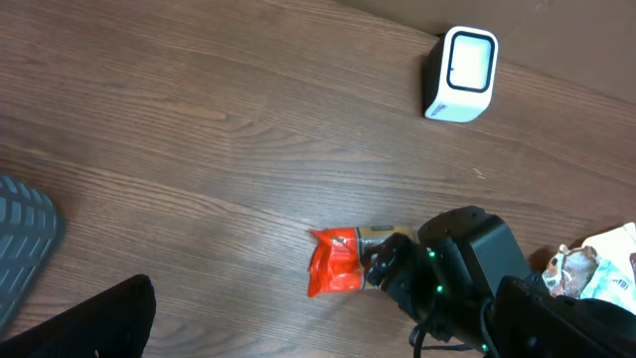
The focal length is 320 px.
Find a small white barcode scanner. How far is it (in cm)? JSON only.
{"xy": [458, 73], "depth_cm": 47.7}
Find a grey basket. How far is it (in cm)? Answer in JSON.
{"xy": [32, 224], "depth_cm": 33.0}
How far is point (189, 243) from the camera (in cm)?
41.9
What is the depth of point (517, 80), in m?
0.586
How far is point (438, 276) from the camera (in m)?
0.262
